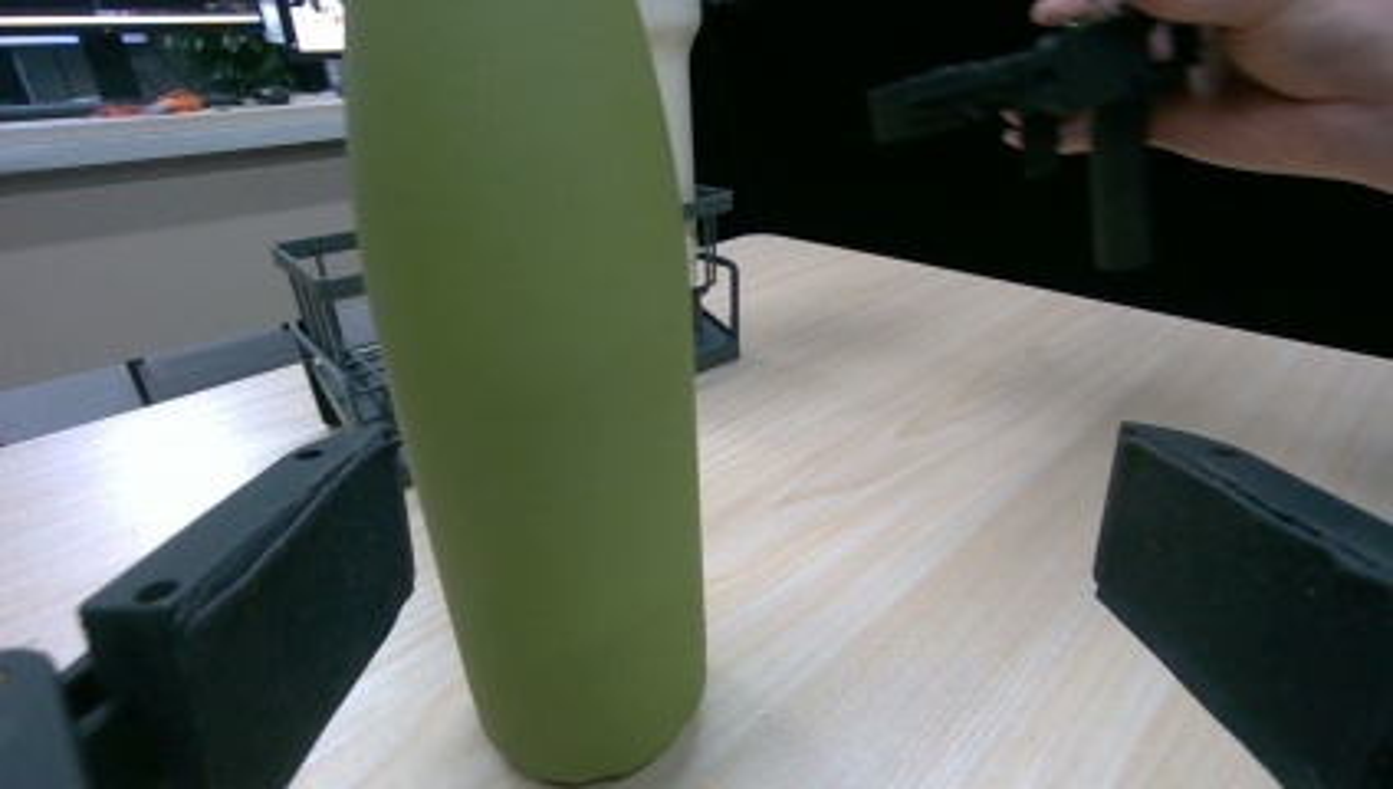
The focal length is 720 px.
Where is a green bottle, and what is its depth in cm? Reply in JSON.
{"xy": [510, 152], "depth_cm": 12.4}
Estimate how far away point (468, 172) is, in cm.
12.5
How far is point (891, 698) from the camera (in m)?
0.22
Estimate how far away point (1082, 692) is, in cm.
21.5
